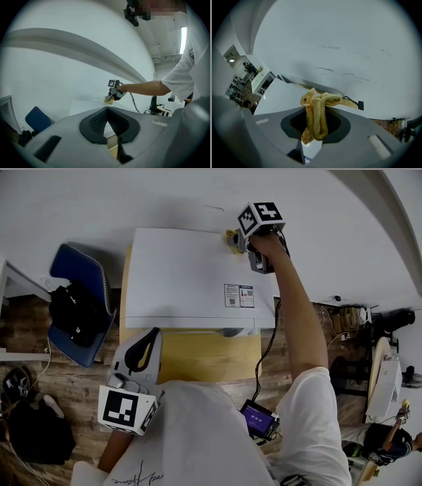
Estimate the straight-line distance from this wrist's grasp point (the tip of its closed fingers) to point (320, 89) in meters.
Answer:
0.322

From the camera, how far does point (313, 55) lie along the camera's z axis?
7.49 inches

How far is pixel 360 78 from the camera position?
6.72 inches

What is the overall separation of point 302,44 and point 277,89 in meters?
0.220

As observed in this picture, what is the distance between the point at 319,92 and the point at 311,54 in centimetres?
32.4

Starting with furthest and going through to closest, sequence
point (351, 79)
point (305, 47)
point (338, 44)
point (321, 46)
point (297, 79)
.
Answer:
point (297, 79) > point (351, 79) > point (305, 47) > point (321, 46) > point (338, 44)

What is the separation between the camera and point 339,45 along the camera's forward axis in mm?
121

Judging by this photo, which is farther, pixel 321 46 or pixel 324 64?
pixel 324 64

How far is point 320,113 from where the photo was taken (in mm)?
84

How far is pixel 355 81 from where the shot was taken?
19.3 centimetres

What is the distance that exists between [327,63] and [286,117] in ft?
0.674

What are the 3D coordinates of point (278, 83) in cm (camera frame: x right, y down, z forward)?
(-18.8, 0.4, 21.0)

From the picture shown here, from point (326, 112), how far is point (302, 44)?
232mm

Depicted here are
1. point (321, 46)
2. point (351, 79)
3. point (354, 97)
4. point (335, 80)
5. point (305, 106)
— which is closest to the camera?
point (305, 106)

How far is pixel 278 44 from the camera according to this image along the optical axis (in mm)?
193

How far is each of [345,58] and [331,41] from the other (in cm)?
7.1

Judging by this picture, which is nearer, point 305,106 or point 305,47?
point 305,106

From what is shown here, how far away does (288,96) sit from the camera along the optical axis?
16.7 cm

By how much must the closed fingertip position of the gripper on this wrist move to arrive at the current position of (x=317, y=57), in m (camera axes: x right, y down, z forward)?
(0.008, -0.154, 0.085)

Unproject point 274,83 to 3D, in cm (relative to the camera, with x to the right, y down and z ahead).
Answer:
(-22.6, 0.6, 21.5)

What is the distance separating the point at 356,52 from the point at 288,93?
26.8 cm

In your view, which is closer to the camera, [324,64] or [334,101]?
[334,101]

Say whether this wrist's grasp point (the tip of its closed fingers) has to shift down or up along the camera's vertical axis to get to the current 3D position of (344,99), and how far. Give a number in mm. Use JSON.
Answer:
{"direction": "down", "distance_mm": 80}

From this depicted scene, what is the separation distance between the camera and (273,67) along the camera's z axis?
53.3 cm

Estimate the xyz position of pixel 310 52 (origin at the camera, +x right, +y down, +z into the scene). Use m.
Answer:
(-0.027, -0.121, 0.182)

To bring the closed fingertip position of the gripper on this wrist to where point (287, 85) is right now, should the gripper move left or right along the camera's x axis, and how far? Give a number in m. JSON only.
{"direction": "left", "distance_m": 0.119}

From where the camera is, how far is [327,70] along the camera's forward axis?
225mm
